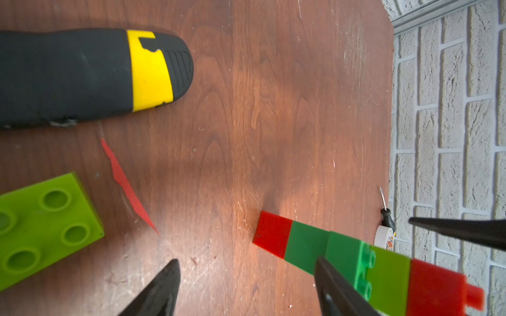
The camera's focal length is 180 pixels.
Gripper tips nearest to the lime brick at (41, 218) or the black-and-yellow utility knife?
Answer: lime brick
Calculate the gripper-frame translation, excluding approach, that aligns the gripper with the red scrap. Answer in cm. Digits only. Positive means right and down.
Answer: [-7.4, -2.8]
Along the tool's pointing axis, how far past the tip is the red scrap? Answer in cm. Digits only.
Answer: 2.7
